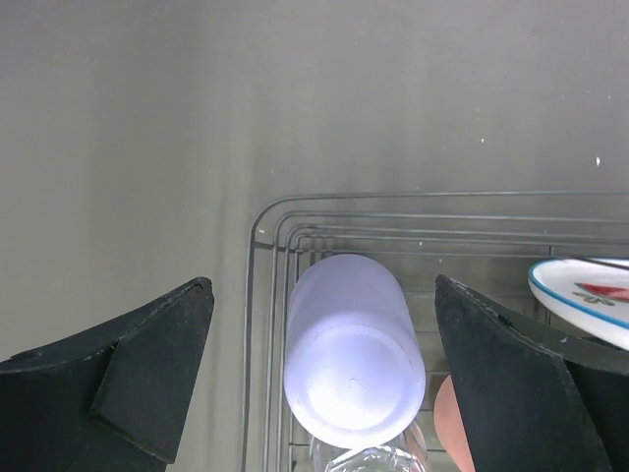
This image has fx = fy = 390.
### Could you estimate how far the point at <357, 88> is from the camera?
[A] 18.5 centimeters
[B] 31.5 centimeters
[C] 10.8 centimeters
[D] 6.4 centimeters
[B]

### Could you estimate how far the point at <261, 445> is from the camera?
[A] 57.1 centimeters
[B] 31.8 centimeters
[B]

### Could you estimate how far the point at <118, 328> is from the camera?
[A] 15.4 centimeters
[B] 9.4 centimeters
[B]

